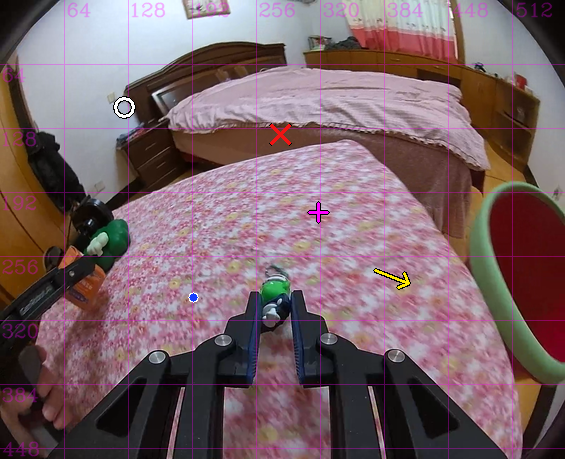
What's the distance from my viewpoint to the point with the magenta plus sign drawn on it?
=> I'd estimate 207 mm.
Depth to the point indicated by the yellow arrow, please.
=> It's roughly 137 mm from the lens.
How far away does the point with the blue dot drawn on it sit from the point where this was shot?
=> 171 mm from the camera.
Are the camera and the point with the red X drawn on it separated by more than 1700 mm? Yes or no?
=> No.
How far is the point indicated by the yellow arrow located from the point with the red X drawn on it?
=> approx 828 mm
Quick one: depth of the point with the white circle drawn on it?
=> Maybe 1276 mm.
